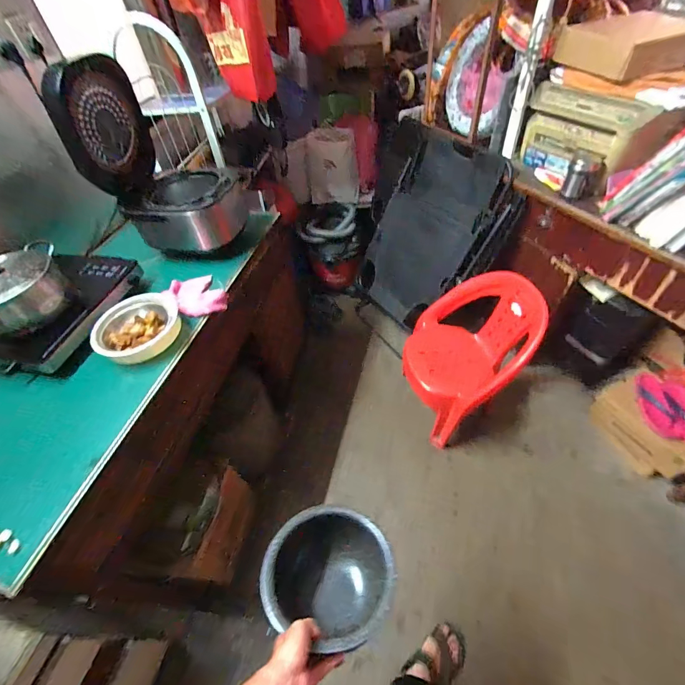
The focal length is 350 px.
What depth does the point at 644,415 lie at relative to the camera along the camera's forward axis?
1.41 metres

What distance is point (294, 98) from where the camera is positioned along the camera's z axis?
75.72 inches

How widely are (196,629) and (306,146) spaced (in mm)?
2242

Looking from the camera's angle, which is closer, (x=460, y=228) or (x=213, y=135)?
(x=213, y=135)

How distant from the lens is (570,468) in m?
1.58

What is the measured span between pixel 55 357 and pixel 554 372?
1.90m

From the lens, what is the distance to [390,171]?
219.4 cm

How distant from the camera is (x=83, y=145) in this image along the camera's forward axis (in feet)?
3.17

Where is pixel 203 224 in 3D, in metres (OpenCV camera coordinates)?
(-0.429, -0.363, 1.077)

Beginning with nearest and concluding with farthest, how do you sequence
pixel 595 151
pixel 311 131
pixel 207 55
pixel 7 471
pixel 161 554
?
pixel 7 471 < pixel 161 554 < pixel 595 151 < pixel 207 55 < pixel 311 131

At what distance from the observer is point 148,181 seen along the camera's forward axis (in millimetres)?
1207

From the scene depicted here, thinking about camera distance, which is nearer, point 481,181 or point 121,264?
point 121,264

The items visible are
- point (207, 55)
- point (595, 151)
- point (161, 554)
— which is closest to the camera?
point (161, 554)

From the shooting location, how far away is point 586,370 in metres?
1.57

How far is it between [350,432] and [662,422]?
122.9 cm

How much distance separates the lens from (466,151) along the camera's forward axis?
4.805 feet

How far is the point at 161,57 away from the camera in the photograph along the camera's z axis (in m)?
1.28

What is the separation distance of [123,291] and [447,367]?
1174 mm

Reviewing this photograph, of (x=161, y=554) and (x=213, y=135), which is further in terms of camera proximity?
(x=213, y=135)

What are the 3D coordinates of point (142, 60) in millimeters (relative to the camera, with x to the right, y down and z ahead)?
(-707, -996, 1239)

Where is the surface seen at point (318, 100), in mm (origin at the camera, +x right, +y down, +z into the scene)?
(-140, -1408, 2041)

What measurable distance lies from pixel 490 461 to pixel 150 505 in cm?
124.5

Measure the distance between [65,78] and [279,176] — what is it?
1.17 metres
